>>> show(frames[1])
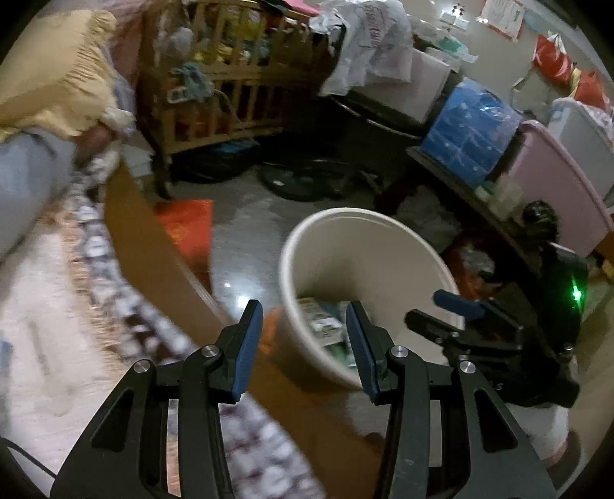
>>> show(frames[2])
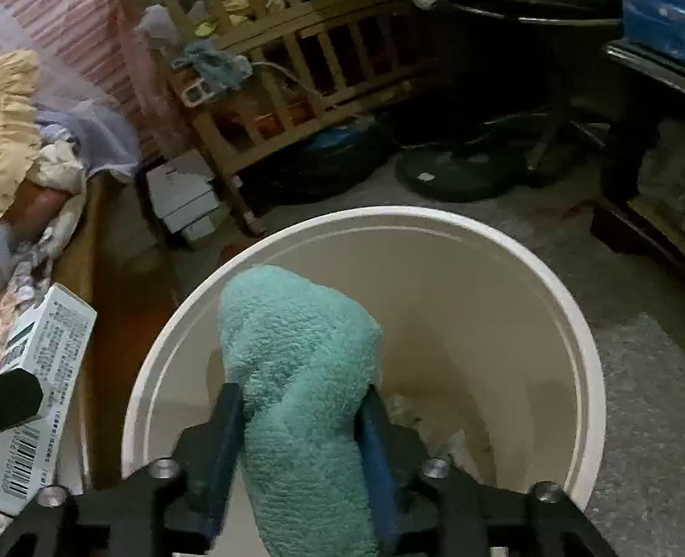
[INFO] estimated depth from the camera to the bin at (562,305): 176 millimetres
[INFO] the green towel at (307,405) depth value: 93 millimetres
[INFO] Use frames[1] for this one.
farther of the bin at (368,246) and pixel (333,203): Pixel (333,203)
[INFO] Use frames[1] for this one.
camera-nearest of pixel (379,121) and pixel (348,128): Pixel (379,121)
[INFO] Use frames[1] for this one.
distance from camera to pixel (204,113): 750 millimetres
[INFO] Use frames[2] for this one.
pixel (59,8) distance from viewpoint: 871 millimetres
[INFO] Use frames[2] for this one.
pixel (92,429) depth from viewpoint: 214 millimetres
